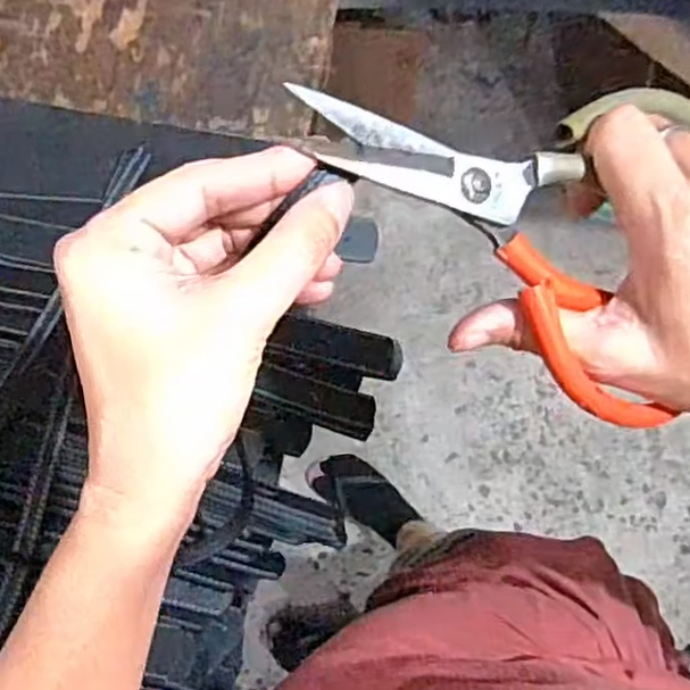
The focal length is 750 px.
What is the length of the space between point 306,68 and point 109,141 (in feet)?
0.519

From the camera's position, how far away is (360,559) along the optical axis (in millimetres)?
1282

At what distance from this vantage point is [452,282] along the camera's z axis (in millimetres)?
1417

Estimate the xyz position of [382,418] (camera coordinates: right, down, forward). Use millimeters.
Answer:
(58, 136, 1339)

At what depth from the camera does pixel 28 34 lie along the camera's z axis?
603mm

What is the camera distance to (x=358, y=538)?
1.291m

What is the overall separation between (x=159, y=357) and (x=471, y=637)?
26.4 cm

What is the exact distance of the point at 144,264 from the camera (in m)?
0.223

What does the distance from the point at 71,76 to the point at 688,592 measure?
123.8 centimetres

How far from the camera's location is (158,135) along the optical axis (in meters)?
0.585

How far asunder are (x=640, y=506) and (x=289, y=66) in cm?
103.0

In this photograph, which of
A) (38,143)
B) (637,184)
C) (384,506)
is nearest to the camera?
(637,184)

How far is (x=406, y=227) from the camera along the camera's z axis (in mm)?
1407

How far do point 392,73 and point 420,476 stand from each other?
69.3 cm

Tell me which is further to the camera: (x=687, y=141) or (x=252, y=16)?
(x=252, y=16)

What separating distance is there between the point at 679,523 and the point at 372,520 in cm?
50.6

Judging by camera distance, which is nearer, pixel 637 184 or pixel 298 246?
pixel 298 246

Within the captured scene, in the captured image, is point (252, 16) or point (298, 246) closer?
point (298, 246)

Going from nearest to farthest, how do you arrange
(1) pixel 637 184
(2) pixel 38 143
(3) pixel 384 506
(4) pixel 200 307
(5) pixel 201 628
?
1. (4) pixel 200 307
2. (1) pixel 637 184
3. (5) pixel 201 628
4. (2) pixel 38 143
5. (3) pixel 384 506

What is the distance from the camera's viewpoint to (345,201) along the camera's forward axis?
10.04 inches

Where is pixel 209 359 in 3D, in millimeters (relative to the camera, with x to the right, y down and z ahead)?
(-41, 5, 221)

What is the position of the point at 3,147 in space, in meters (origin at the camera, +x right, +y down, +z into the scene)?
(-0.274, -0.156, 0.592)

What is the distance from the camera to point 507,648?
15.15 inches
